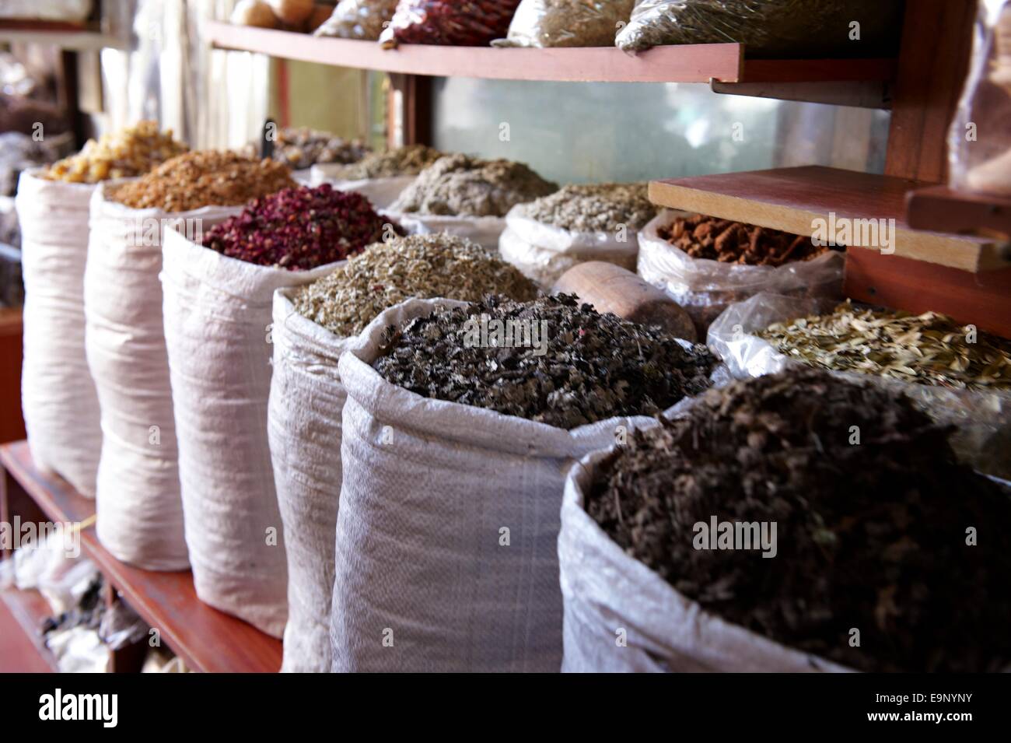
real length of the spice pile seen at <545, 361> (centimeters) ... 42
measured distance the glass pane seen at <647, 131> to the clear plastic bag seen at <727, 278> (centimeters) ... 68
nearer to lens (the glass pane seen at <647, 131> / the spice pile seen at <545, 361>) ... spice pile
